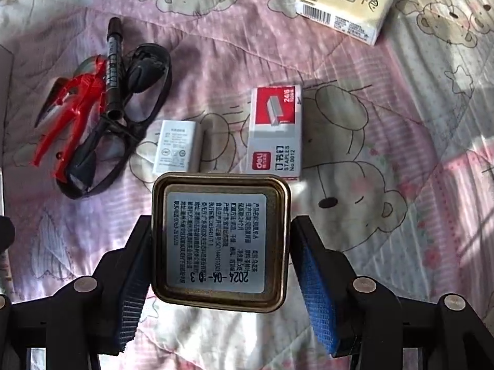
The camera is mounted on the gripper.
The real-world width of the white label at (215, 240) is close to 3.3 cm.
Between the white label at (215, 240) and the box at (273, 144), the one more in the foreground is the white label.
